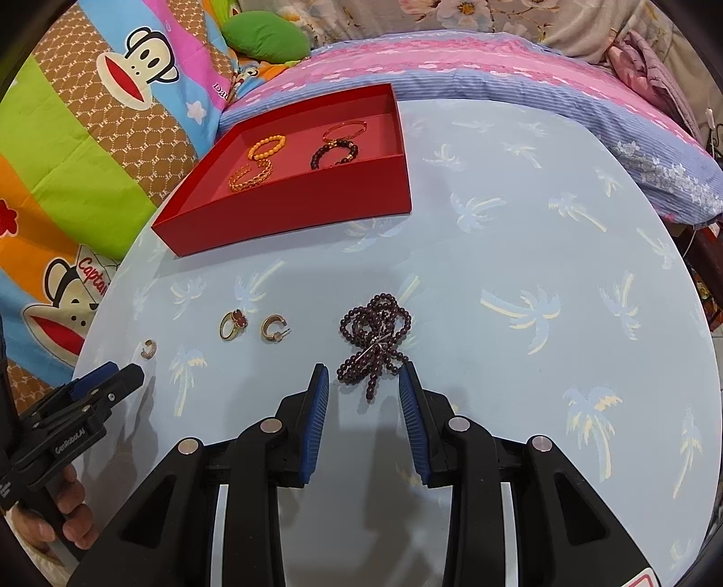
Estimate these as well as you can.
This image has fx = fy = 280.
| viewer distance to the red stone at pixel (239, 318) | 181 mm |
| the table at pixel (520, 253) depth estimate | 164 mm |
| camera range to the red tray at pixel (289, 212) | 203 mm |
| sensor-to-pixel (530, 358) distance | 129 mm |
| pixel (506, 307) camera distance | 148 mm |
| pixel (257, 151) camera distance | 351 mm |
| lens-to-pixel (276, 362) distance | 163 mm |
